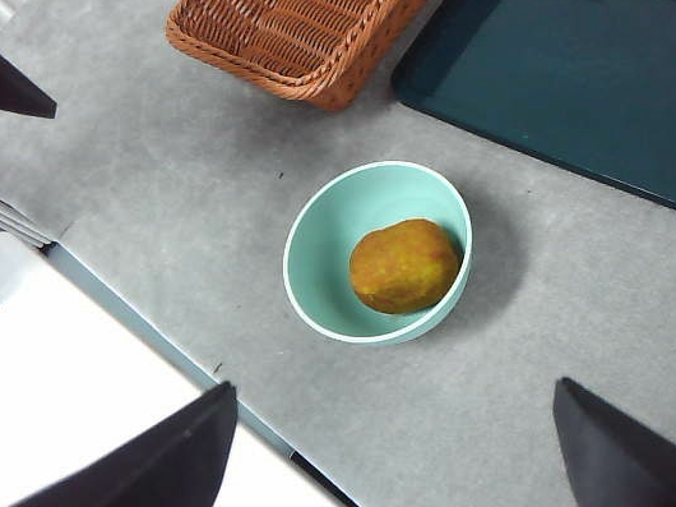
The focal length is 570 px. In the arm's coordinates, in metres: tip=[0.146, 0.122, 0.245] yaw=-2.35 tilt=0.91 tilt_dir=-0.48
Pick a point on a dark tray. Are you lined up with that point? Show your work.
Dark tray: pixel (644, 83)
Going straight down, the gripper lands at: (538, 500)
Error right in the image: about 0.100 m
Error up in the image: about 0.257 m
Image right, in the arm's axes = (cos(yaw), sin(yaw)) = (cos(-2.35), sin(-2.35)) = (-0.703, -0.711)
Image up, in the arm's axes = (-sin(yaw), cos(yaw)) = (0.711, -0.703)
Move = error right * image right + error up * image up = 0.100 * (-0.703, -0.711) + 0.257 * (0.711, -0.703) = (0.112, -0.252) m
Goal = tip + move = (0.146, 0.122) + (0.112, -0.252) = (0.258, -0.130) m
Length of the move = sqrt(0.112^2 + (-0.252)^2) = 0.276 m
Lined up (within 0.02 m)? 0.276 >= 0.02, so no
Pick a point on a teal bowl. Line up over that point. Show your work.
Teal bowl: pixel (373, 197)
Going straight down, the gripper lands at: (538, 500)
Error right in the image: about -0.085 m
Error up in the image: about 0.189 m
Image right, in the arm's axes = (cos(yaw), sin(yaw)) = (cos(-2.35), sin(-2.35)) = (-0.703, -0.711)
Image up, in the arm's axes = (-sin(yaw), cos(yaw)) = (0.711, -0.703)
Move = error right * image right + error up * image up = -0.085 * (-0.703, -0.711) + 0.189 * (0.711, -0.703) = (0.194, -0.072) m
Goal = tip + move = (0.146, 0.122) + (0.194, -0.072) = (0.340, 0.050) m
Length of the move = sqrt(0.194^2 + (-0.072)^2) = 0.207 m
Lined up before the move (within 0.02 m)? 0.207 >= 0.02, so no
